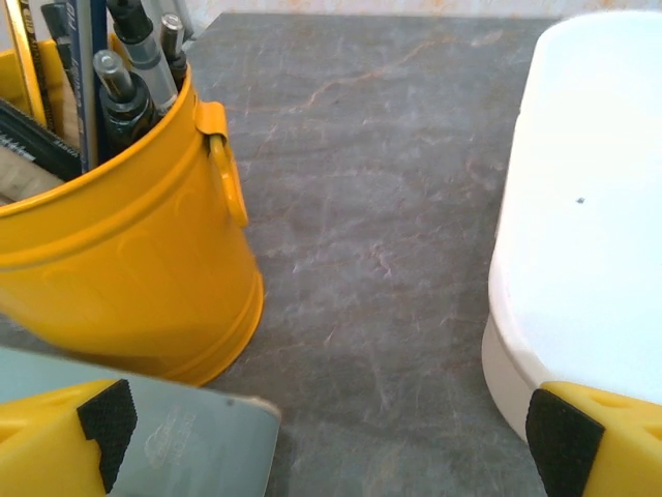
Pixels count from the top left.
[request] Tell me the distance from the viewpoint to pixel (x=410, y=459).
[reply] The depth is 153 mm.
[request] Depth reading at the white tub at pixel (x=590, y=207)?
[reply] Close to 218 mm.
[request] Which is further into the scene, pixel (x=578, y=291) or pixel (x=198, y=308)?
[reply] That would be pixel (x=578, y=291).
[request] Compute the depth of pixel (x=390, y=30) in camera coordinates.
[reply] Pixel (x=390, y=30) sits about 376 mm away.
[request] Tell me: pixel (x=293, y=435) or pixel (x=599, y=263), which is nearer the camera?
[reply] The closer one is pixel (x=293, y=435).
[request] Pixel (x=99, y=470): less than 54 mm from camera? Reply YES or NO.
[reply] NO
